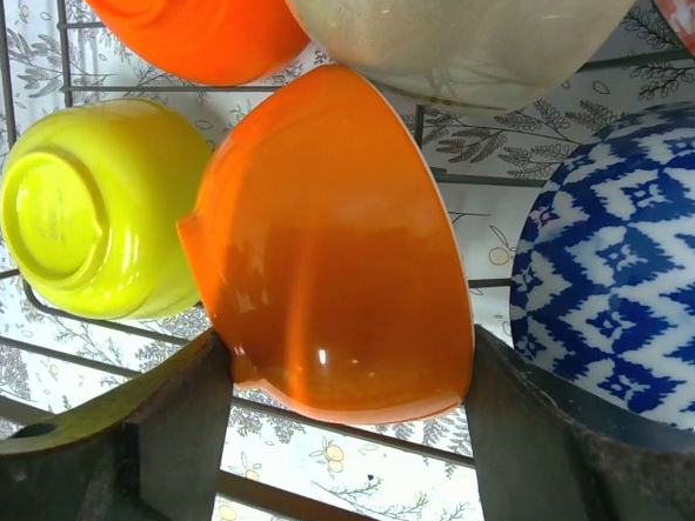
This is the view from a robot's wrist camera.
depth from camera for pixel column 211, row 200
(Unit: cm) Format: JSON -> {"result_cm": 13.4}
Which of the two, pixel column 239, row 178 or pixel column 160, row 202, is further from the camera? Format: JSON -> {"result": "pixel column 160, row 202"}
Figure out the depth difference between pixel column 352, row 391 and the closer pixel column 135, row 481
(Unit: cm) Format: JSON -> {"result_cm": 4.6}
Distance of pixel column 416, row 478 from the lens? (Unit: cm) Format: JSON -> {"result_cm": 25.9}
What's the depth of pixel column 567, row 507 in this frame? (Unit: cm) Format: JSON -> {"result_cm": 7.2}
